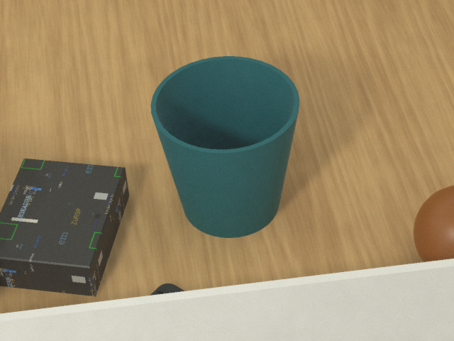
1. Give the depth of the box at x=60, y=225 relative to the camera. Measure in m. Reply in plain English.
The camera is 0.698 metres from the box at x=60, y=225.
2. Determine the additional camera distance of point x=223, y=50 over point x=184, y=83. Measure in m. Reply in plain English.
Estimated 0.143 metres.
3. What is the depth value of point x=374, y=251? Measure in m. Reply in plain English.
Roughly 0.707 metres from the viewpoint.
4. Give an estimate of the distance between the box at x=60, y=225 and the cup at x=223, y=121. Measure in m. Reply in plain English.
approx 0.125 metres
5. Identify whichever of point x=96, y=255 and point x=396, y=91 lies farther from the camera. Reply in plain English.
It would be point x=396, y=91.
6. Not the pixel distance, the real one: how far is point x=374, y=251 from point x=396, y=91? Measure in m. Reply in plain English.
My estimate is 0.153 metres.
